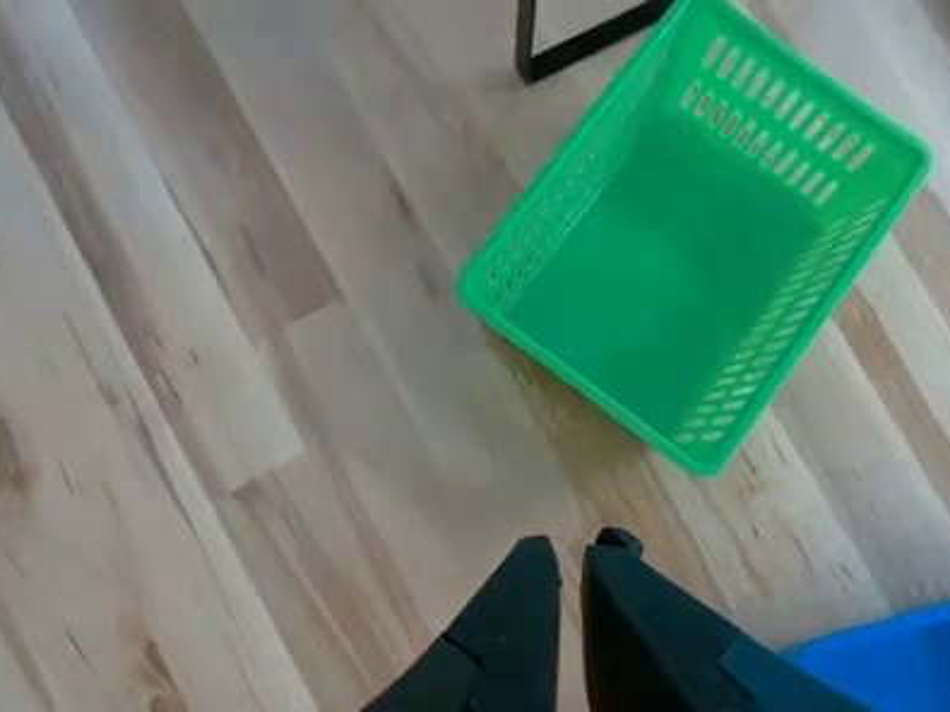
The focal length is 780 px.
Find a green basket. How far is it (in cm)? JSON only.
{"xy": [669, 260], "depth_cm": 33.7}
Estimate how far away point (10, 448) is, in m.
0.31
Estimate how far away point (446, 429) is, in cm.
32.5
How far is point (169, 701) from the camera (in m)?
0.30
